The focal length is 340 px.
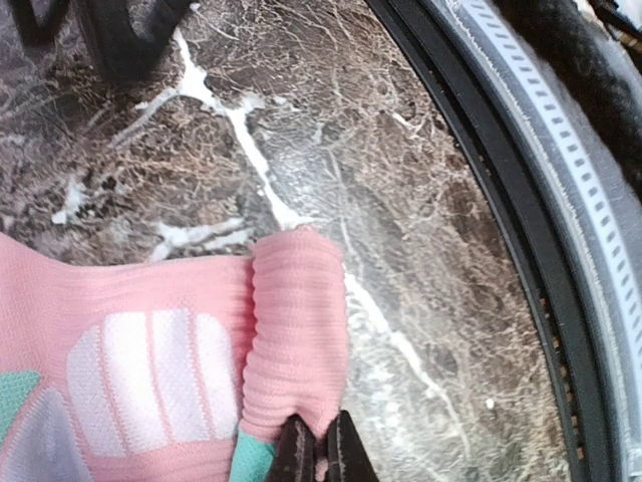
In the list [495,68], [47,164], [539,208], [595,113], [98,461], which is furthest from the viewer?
[595,113]

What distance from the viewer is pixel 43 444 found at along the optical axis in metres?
0.069

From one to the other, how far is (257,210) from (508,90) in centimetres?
17.2

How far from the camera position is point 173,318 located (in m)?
0.092

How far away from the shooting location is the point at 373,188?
135mm

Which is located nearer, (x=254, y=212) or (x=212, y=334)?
(x=212, y=334)

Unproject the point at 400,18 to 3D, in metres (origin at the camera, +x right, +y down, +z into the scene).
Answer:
(0.054, -0.138, 0.177)

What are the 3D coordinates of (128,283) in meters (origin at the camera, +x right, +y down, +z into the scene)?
(-0.055, 0.012, 0.092)

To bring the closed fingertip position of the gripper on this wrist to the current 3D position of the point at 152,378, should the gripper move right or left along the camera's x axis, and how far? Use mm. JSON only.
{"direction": "left", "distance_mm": 48}

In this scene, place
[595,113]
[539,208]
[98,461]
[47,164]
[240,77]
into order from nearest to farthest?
[98,461] → [47,164] → [240,77] → [539,208] → [595,113]

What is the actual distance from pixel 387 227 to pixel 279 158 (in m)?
0.050

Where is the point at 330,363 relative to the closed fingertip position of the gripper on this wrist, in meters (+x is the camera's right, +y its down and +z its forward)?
(0.002, -0.023, -0.007)

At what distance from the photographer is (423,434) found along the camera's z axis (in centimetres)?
11.3

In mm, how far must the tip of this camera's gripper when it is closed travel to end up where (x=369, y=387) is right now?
28

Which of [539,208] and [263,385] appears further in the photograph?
[539,208]

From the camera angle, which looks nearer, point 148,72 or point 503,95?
point 148,72

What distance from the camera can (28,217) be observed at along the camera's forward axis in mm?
98

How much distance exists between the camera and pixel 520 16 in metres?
0.225

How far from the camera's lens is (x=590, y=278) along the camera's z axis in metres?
0.156

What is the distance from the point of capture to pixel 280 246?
9.4 cm

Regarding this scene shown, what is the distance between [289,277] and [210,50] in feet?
0.374

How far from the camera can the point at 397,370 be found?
0.386 ft

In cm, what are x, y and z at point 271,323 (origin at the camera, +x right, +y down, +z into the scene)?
(-1.1, 2.2, 9.0)

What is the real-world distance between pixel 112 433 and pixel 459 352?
0.127 metres

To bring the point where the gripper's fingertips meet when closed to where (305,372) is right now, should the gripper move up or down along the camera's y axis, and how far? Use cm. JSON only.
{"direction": "up", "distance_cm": 2.1}

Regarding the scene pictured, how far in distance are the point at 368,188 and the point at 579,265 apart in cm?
13.8

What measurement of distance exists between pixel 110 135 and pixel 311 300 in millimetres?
100
